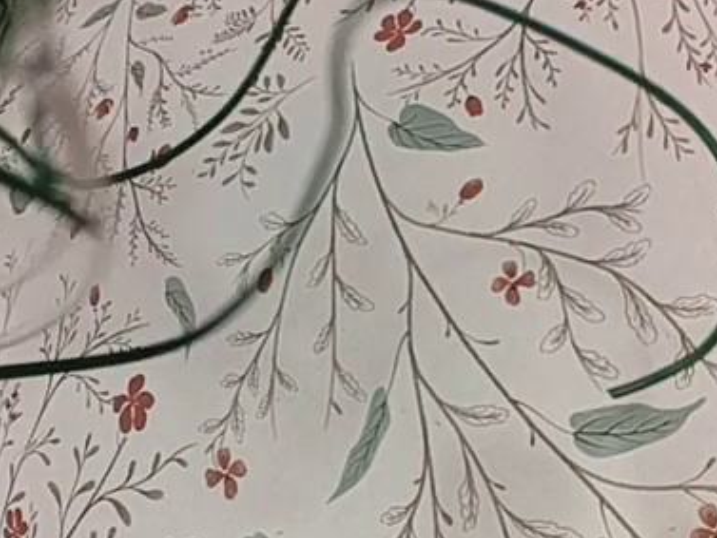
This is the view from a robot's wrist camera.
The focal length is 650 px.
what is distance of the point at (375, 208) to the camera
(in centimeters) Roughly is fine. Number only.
20

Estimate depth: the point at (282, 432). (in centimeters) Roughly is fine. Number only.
19

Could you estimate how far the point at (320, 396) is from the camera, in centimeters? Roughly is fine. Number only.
19

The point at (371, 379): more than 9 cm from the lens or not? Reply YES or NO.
YES.

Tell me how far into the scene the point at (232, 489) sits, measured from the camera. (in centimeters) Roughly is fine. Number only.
19

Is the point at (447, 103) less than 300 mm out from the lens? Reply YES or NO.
YES.

